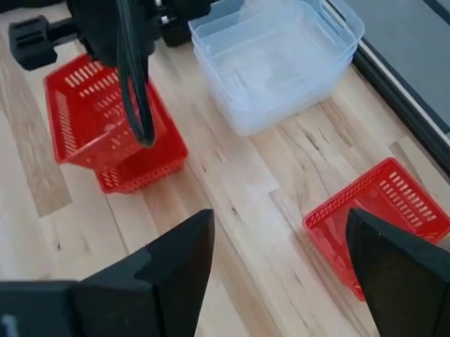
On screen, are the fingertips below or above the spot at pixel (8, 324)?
In the photo, the fingertips are above the spot at pixel (8, 324).
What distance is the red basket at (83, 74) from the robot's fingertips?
Distance is 0.405 m.
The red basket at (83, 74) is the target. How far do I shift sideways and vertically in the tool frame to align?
It's 0.237 m to the left and 0.034 m up in the gripper's frame.
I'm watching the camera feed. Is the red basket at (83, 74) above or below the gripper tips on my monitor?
The red basket at (83, 74) appears above the gripper tips in the frame.
